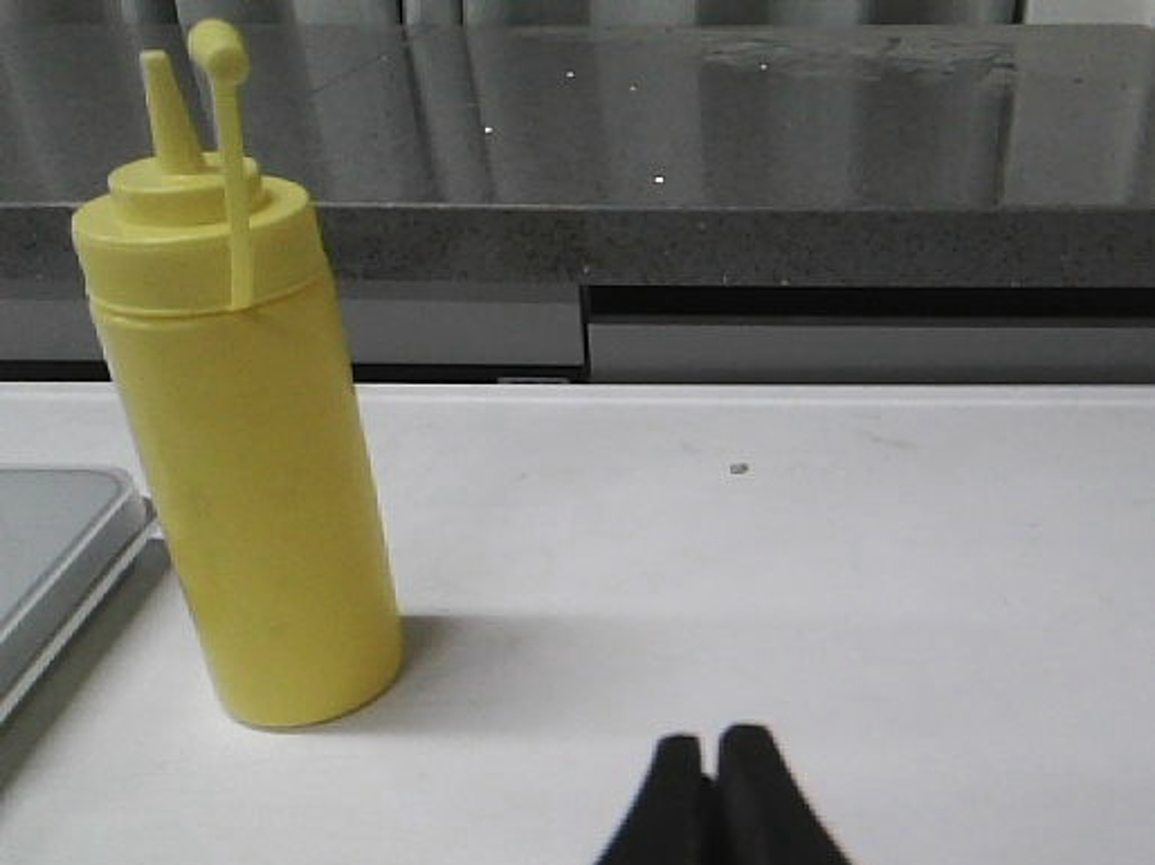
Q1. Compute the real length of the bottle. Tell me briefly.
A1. About 7.9 in.

